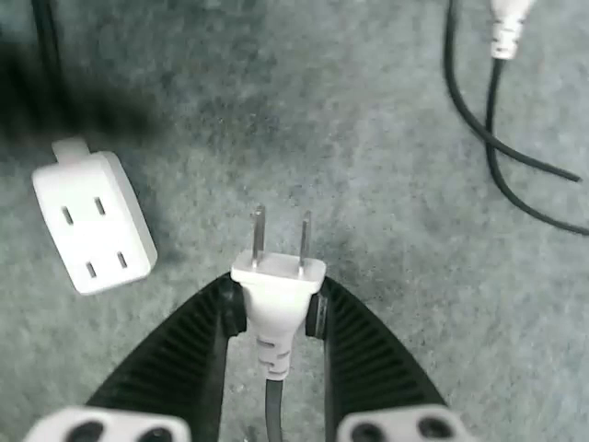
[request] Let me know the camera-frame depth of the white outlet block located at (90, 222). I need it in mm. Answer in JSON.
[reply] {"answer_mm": 167}
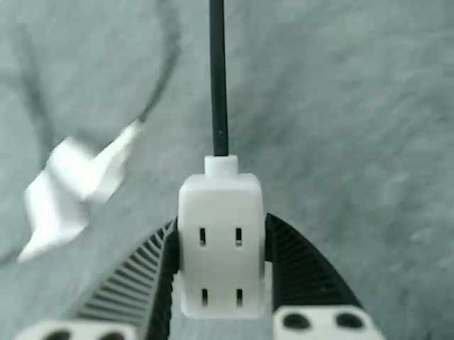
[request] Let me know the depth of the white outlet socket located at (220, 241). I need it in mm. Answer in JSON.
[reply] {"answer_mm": 116}
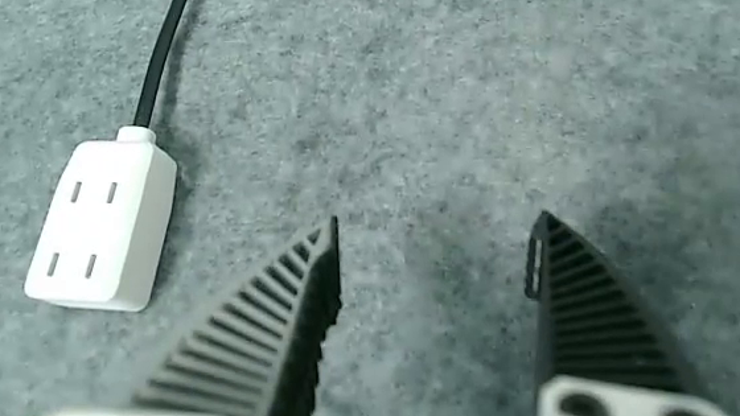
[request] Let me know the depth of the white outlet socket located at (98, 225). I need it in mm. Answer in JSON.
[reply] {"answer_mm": 159}
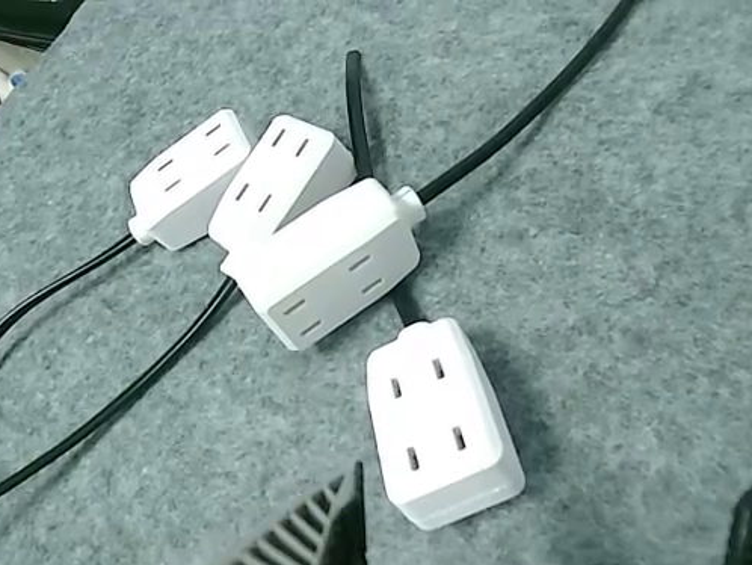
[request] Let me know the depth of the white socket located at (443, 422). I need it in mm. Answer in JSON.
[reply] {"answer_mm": 154}
